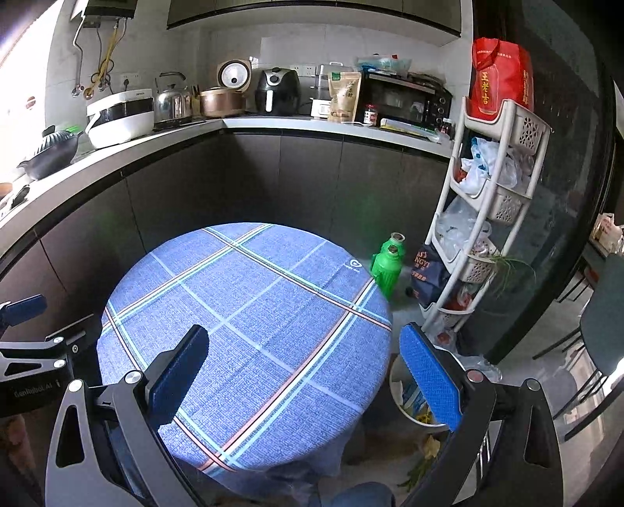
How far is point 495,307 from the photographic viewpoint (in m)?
0.753

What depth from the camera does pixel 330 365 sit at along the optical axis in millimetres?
328

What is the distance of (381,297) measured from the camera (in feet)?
1.458

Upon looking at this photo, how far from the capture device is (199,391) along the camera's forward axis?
27.4 cm

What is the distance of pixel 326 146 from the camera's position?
3.498 ft

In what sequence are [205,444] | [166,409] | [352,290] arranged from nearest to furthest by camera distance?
[166,409]
[205,444]
[352,290]

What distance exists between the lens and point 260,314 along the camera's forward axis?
399 millimetres

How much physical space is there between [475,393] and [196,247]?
58.1 centimetres

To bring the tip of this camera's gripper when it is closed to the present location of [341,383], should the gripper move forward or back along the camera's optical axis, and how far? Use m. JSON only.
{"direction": "forward", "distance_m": 0.175}

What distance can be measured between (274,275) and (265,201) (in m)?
0.882

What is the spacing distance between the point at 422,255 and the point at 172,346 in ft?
3.341

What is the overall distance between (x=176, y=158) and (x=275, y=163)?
52.3 centimetres

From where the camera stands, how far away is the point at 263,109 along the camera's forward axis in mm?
1097

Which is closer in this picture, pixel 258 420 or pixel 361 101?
pixel 258 420

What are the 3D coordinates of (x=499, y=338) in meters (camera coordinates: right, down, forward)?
(0.776, 0.306, 0.691)

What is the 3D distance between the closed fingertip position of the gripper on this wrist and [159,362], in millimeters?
79

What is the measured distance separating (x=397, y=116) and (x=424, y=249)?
81.9 cm

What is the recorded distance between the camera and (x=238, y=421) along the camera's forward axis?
9.78 inches

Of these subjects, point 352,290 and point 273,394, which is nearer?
point 273,394

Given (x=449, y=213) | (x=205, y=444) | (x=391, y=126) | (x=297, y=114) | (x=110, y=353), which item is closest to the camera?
(x=205, y=444)

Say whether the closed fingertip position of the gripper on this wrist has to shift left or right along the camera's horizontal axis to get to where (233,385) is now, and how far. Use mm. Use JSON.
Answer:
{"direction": "left", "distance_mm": 100}

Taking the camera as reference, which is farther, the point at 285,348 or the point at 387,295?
the point at 387,295

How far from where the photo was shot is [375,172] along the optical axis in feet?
3.613

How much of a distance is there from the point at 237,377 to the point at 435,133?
54.57 inches

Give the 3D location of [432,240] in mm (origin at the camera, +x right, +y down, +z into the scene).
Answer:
(603, -105, 1021)

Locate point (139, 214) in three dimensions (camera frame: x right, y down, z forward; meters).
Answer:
(-0.544, -0.156, 0.636)

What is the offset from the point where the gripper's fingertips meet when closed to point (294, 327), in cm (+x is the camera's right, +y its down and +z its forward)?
(-1.9, 7.0, 25.5)
